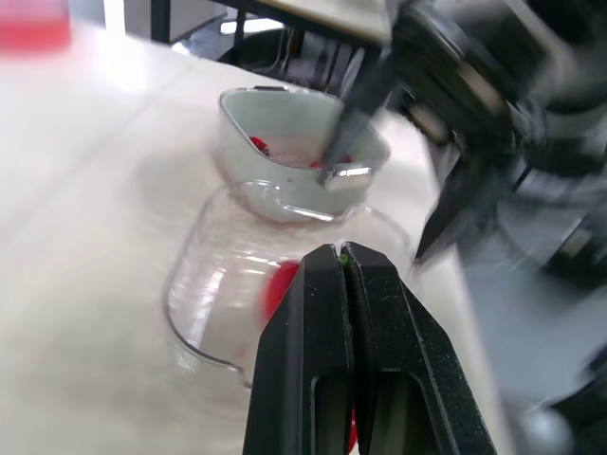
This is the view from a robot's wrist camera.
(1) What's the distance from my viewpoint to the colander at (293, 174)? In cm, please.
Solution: 31.5 cm.
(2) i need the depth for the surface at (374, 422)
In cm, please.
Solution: 6.1 cm.
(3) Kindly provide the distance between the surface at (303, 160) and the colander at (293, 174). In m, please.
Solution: 0.109 m.
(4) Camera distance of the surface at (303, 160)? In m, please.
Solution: 0.419 m.
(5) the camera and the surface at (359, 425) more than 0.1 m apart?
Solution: No.
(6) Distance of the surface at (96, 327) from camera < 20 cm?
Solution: No.
